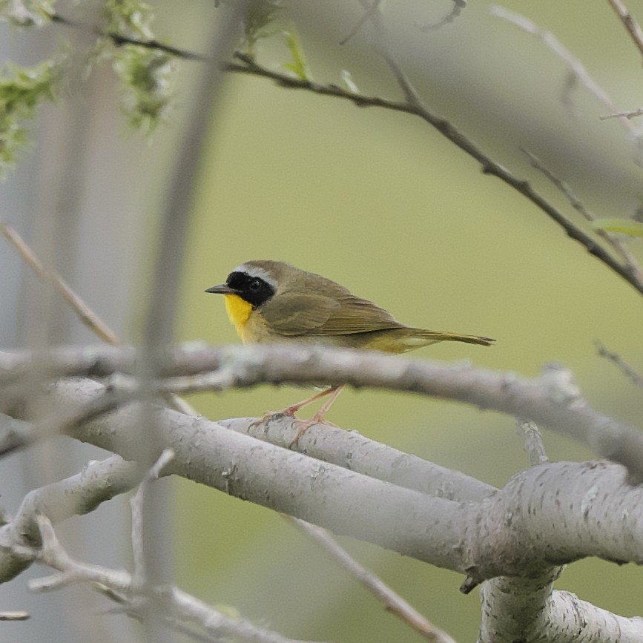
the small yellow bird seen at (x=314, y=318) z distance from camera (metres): 0.566
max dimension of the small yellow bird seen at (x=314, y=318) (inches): 4.6
